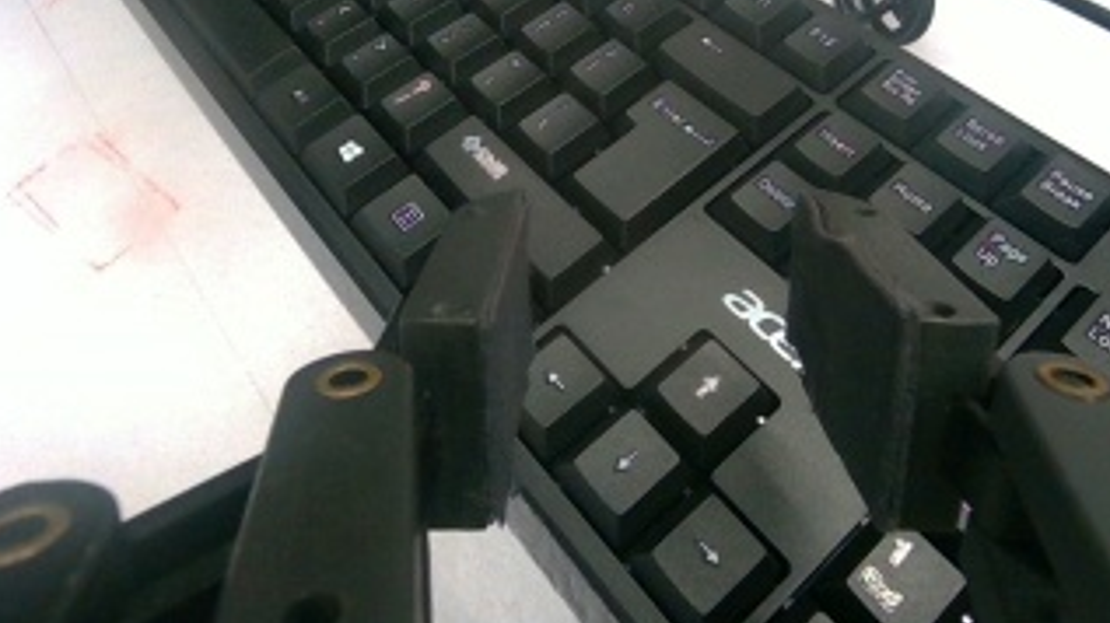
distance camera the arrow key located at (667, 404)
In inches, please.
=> 5.2 in
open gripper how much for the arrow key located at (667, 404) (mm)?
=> 17 mm
